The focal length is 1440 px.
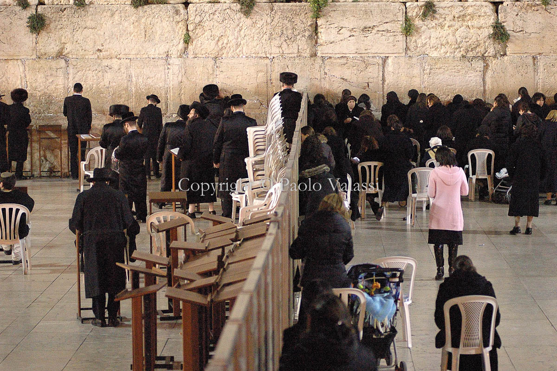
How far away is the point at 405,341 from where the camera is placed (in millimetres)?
11461

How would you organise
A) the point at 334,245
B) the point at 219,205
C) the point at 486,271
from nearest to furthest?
the point at 334,245 → the point at 486,271 → the point at 219,205

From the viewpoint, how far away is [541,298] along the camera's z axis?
44.8 feet

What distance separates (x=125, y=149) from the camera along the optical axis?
63.5ft

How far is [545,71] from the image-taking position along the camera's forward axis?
30.0 meters

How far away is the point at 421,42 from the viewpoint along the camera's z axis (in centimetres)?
3005

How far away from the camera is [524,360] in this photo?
10695 millimetres

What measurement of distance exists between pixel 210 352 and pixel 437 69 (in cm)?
1960

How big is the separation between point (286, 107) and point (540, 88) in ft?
38.8

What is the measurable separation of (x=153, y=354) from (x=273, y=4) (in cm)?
2039

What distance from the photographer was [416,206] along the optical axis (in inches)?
907

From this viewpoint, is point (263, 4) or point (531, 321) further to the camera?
point (263, 4)

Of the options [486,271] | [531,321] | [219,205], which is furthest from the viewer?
[219,205]

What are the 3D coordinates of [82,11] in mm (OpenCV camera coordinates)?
(-4111, -3644, 30125)

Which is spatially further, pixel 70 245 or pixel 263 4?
pixel 263 4

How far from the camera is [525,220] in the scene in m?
20.5

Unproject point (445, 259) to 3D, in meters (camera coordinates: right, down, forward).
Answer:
(1.91, 0.85, 16.42)

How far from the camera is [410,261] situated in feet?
36.7

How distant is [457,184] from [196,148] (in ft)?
22.6

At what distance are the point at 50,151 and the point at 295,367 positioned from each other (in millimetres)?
24815

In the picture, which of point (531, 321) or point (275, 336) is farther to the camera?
point (531, 321)

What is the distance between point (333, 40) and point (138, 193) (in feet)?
35.7

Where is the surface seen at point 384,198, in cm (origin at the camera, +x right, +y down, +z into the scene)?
(152, 18, 2073)
